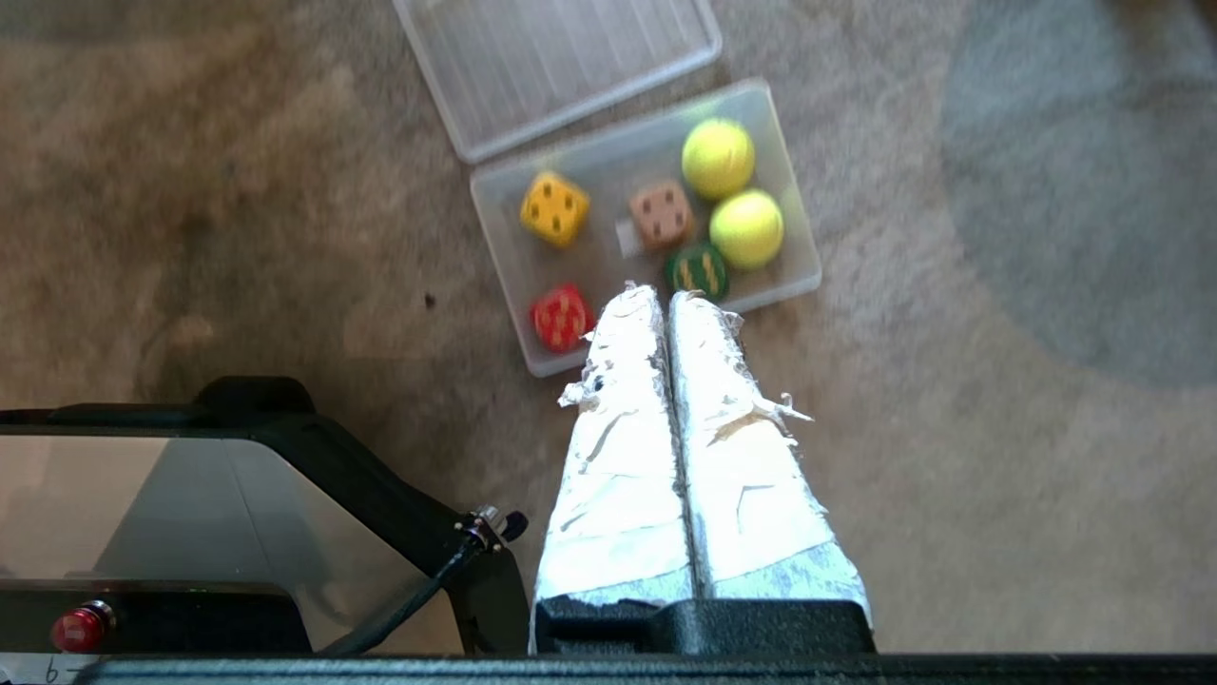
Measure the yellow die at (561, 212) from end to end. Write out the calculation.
Physical size ≈ 5.7 cm
Endpoints: (526, 194), (582, 224)
Size in pixels = √((582 - 526)² + (224 - 194)²) = 64 px
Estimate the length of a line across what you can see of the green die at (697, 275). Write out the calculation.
Physical size ≈ 5.2 cm
Endpoints: (669, 283), (725, 268)
Size in pixels = √((725 - 669)² + (283 - 268)²) = 58 px
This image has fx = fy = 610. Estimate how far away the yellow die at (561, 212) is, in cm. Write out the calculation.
Distance = focal length × physical size / size in pixels = 610 × 5.7 / 64 = 54.3 cm
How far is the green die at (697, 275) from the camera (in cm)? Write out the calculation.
Distance = focal length × physical size / size in pixels = 610 × 5.2 / 58 = 54.7 cm
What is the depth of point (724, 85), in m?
0.589
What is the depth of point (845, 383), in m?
0.615
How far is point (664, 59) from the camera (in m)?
0.584
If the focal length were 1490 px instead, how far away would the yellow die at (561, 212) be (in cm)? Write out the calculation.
Distance = focal length × physical size / size in pixels = 1490 × 5.7 / 64 = 132.7 cm
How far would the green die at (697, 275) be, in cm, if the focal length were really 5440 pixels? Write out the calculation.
Distance = focal length × physical size / size in pixels = 5440 × 5.2 / 58 = 487.7 cm
